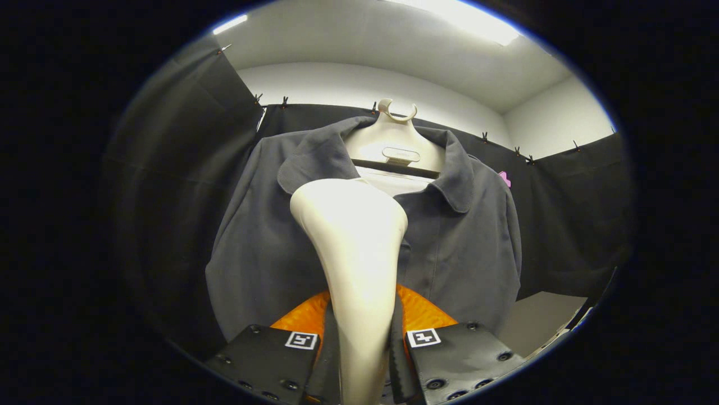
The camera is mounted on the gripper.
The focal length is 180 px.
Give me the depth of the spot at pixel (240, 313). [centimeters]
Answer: About 14.2 centimeters
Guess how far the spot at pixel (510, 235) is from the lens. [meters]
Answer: About 0.228 meters
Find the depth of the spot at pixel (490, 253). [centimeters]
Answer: About 21.6 centimeters
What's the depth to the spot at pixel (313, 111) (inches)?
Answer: About 38.6 inches
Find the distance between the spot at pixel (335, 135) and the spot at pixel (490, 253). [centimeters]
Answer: About 28.0 centimeters
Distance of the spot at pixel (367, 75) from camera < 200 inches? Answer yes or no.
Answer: Yes
